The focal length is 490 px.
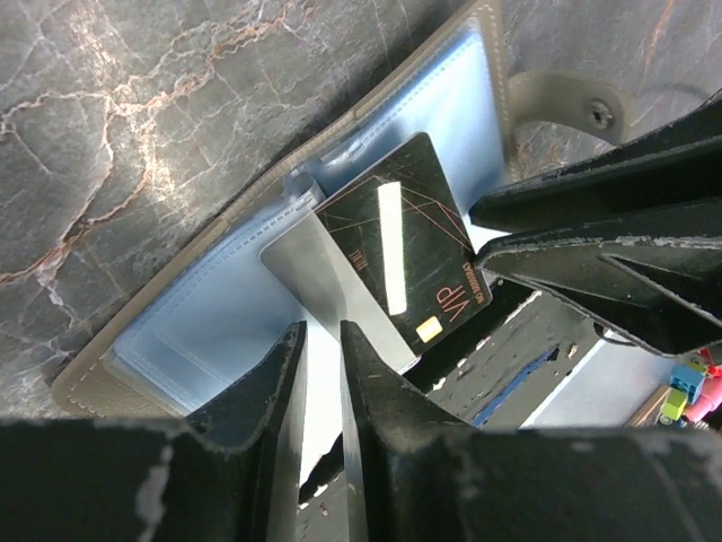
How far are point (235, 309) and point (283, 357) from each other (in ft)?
0.090

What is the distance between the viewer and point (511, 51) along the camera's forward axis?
0.575ft

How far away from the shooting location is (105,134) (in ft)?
0.313

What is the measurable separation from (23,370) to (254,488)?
8.2 cm

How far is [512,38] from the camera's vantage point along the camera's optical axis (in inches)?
6.82

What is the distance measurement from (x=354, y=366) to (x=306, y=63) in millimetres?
75

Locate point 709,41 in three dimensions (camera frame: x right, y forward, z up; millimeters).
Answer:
(202, 298, 134)

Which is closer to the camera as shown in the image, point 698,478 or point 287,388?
point 698,478

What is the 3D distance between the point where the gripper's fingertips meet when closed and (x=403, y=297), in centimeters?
2.9

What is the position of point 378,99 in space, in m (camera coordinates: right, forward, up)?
(0.005, 0.138, 0.048)

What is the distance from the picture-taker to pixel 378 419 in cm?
7.7

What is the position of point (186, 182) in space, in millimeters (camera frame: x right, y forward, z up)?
(-41, 111, 21)

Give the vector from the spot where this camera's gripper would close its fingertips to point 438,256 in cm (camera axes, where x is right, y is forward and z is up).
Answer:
(3.7, 0.9, 2.3)

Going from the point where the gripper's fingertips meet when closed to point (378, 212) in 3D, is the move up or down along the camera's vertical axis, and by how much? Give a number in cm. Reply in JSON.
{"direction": "up", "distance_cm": 3.5}

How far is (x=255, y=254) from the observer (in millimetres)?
127

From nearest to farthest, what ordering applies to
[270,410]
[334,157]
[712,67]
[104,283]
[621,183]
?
[270,410]
[104,283]
[334,157]
[621,183]
[712,67]

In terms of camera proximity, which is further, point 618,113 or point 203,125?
point 618,113

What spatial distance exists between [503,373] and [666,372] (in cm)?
47.3

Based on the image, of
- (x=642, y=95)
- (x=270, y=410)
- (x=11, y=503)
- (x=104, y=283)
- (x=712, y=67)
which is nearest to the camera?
(x=11, y=503)

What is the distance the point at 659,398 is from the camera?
0.647 meters

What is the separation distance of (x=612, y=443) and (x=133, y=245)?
103mm

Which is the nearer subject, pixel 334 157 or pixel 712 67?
pixel 334 157

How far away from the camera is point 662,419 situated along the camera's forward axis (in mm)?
734

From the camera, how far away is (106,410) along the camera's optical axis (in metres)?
0.119

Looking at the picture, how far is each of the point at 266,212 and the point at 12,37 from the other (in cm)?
6.3

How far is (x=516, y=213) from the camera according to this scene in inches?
6.56

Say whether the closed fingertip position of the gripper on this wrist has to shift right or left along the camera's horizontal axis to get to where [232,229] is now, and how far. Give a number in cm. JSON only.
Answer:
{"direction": "left", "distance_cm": 2.1}
